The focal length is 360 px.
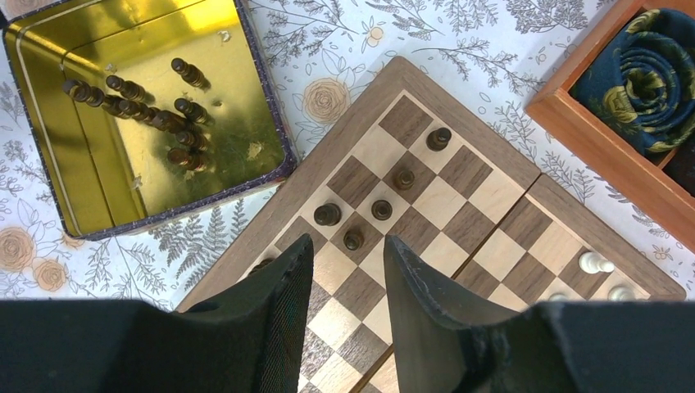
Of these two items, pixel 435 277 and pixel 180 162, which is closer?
pixel 435 277

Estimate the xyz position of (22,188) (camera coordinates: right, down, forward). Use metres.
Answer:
(-0.288, -0.010, 0.307)

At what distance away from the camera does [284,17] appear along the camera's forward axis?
300 millimetres

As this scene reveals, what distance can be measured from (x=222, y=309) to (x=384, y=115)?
22.5 cm

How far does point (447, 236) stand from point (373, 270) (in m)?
0.062

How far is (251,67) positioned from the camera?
0.296 metres

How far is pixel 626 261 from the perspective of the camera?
0.864 ft

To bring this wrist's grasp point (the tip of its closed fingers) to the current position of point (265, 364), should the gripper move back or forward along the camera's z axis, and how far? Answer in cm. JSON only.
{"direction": "back", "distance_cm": 8.4}

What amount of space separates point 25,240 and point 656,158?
50.6 centimetres

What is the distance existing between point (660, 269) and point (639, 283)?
1.9cm

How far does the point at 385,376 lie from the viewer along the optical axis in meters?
0.268

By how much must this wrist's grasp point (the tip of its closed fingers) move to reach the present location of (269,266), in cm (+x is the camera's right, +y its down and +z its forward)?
(-2.3, 0.1, -4.4)

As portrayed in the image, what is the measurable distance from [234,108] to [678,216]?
0.353m

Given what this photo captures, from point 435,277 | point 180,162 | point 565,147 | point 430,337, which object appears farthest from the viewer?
point 565,147

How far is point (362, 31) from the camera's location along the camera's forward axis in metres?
0.298

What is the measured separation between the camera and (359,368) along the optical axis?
0.269 meters

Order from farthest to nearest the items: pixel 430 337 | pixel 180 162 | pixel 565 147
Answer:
pixel 565 147, pixel 180 162, pixel 430 337

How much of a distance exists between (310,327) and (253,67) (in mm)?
216

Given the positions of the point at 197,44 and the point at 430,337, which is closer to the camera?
the point at 430,337

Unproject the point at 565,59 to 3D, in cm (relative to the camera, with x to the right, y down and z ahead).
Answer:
(17.8, -11.7, 29.1)

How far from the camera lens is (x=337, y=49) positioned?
0.979 ft

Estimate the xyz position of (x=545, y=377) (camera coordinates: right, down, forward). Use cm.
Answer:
(1.8, 1.6, 3.2)

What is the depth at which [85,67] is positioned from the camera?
301 mm

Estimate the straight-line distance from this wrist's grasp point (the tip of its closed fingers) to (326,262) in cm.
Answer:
12.7

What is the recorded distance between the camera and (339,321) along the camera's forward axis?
270 mm

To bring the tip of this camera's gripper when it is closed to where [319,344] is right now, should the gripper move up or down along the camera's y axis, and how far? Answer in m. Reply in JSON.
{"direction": "down", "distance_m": 0.092}

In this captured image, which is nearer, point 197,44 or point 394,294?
point 394,294
